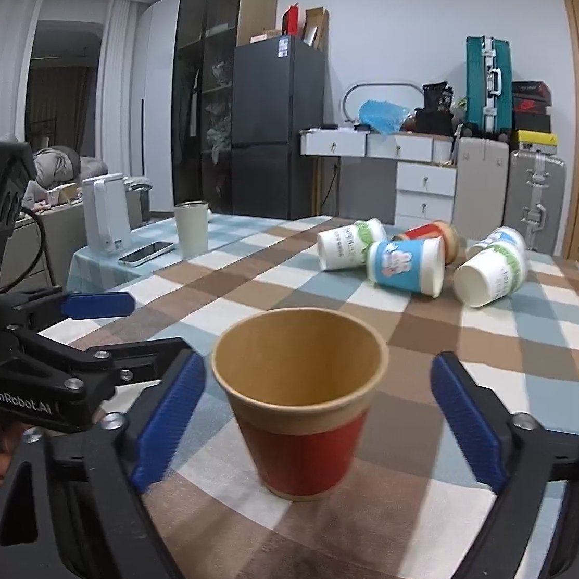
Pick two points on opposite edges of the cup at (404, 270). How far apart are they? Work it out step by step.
Physical size ≈ 6.0 cm
Opposite edges: (404, 290), (406, 240)
Size in pixels = √((406 − 404)² + (290 − 240)²) = 50 px
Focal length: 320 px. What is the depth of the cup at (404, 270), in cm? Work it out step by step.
Depth = focal length × physical size / size in pixels = 320 × 6.0 / 50 = 38.4 cm
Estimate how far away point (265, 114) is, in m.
2.014
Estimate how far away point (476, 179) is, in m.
1.601
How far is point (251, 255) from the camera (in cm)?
50.9
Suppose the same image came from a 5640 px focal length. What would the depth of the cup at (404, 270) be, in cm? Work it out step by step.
Depth = focal length × physical size / size in pixels = 5640 × 6.0 / 50 = 676.8 cm
